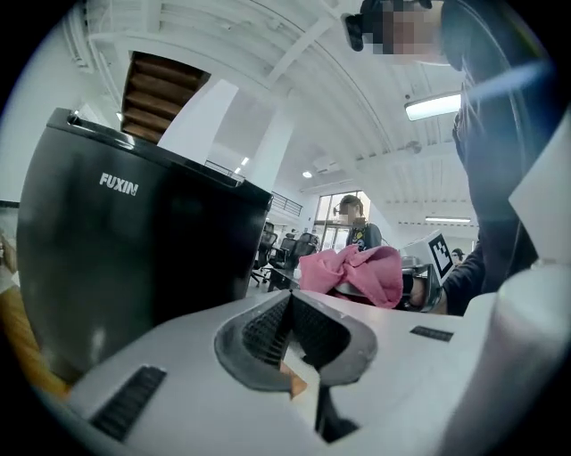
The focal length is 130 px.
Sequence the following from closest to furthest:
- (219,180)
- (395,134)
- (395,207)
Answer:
(219,180) < (395,134) < (395,207)

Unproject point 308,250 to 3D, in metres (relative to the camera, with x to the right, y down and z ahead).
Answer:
(0.327, 0.468, 2.298)

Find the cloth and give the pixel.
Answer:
(357, 277)

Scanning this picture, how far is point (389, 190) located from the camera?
8.811 feet

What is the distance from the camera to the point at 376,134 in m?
1.513

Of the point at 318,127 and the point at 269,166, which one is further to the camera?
the point at 318,127

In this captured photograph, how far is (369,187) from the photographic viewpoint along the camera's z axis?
103.60 inches

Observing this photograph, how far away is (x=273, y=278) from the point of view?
4.461 feet

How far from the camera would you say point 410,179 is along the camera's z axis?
6.768 feet

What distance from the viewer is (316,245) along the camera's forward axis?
94.42 inches

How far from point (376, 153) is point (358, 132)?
0.535 meters

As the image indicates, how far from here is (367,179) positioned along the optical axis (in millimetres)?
2439

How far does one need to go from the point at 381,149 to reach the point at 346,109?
883 mm

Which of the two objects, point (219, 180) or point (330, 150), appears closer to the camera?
point (219, 180)

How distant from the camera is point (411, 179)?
6.742ft

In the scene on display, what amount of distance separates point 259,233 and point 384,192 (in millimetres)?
3648

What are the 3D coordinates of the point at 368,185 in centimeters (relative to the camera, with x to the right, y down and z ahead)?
(166.5, -81.2, 257.1)

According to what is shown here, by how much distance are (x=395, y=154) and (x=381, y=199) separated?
1.679 m
